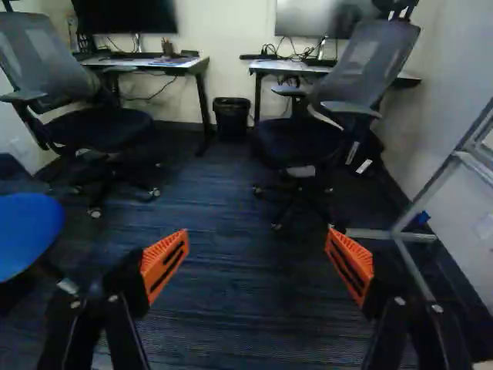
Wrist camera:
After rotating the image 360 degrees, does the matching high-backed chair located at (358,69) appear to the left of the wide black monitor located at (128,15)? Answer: no
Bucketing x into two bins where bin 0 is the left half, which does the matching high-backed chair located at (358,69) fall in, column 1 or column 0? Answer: column 1
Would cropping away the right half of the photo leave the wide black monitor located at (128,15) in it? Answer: yes
